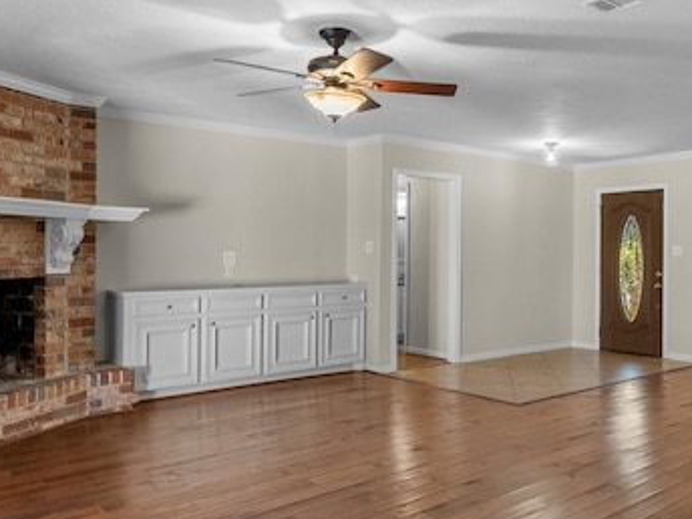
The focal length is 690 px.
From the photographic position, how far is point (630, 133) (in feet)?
19.9

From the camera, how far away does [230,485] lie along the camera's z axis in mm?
3624

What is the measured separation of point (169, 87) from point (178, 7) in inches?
66.2

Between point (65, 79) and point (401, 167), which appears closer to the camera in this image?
point (65, 79)

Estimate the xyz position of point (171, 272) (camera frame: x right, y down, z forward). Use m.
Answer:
(-1.42, 0.11, 6.10)

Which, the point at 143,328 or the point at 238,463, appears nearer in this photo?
the point at 238,463

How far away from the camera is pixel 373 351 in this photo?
6782mm

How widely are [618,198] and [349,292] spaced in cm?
361

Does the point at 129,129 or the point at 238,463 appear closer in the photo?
the point at 238,463

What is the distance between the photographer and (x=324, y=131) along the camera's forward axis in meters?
6.54

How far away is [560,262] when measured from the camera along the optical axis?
27.0 ft

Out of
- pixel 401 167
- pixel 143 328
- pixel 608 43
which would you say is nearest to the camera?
pixel 608 43

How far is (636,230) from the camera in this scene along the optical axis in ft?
25.3

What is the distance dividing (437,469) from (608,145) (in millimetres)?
4411

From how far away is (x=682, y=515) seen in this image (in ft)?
9.63

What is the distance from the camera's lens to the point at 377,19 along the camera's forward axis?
336 centimetres

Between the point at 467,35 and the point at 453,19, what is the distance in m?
0.25

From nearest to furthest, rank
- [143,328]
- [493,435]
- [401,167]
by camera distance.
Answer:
[493,435] → [143,328] → [401,167]

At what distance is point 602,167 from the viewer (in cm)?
801

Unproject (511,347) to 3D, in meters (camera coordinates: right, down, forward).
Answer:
(1.92, 1.01, 7.73)

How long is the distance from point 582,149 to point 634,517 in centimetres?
489

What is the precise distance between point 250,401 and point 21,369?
5.27ft

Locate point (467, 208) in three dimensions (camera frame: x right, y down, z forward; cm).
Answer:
(132, -55, 728)
